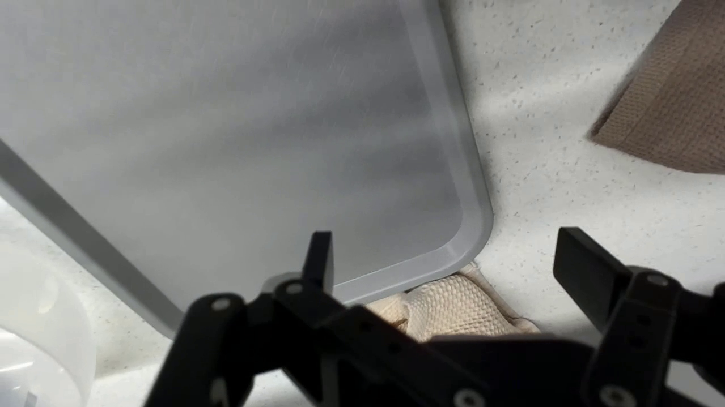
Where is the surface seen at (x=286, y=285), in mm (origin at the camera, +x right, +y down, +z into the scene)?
(-21, 23, 115)

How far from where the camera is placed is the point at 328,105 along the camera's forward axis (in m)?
0.275

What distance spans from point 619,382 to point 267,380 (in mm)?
448

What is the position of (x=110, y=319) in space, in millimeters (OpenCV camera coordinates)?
(-229, 105, 379)

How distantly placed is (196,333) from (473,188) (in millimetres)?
254

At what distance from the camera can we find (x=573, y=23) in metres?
0.263

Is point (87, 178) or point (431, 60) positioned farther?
point (87, 178)

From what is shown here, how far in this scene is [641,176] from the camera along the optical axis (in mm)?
343

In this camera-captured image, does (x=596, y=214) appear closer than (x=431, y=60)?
No

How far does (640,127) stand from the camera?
0.931 feet

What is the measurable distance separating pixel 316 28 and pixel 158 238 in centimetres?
20.3

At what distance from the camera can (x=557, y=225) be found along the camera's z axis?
36.5 centimetres

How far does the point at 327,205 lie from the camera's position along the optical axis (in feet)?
1.063

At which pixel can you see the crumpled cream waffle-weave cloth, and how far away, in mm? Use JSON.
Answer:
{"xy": [453, 308], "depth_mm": 361}

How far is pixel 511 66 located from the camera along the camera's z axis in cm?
27.6

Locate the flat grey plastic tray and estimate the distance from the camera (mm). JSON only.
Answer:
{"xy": [317, 142], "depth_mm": 290}

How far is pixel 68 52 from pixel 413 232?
264 millimetres

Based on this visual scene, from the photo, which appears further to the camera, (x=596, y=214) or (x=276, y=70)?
(x=596, y=214)

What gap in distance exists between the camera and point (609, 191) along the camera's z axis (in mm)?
348
